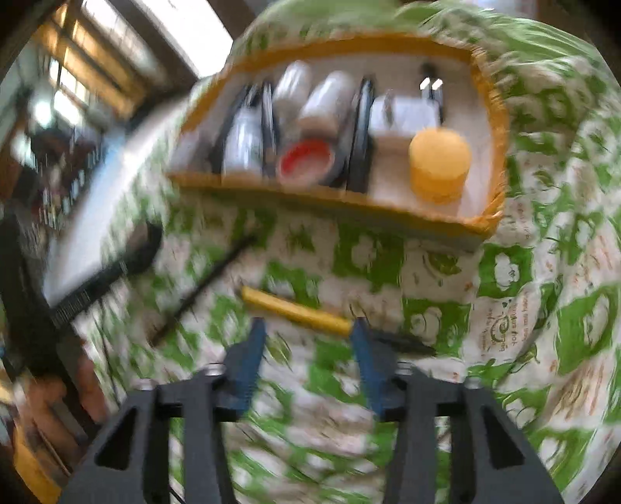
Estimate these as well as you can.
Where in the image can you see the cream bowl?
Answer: I don't see the cream bowl anywhere in the frame.
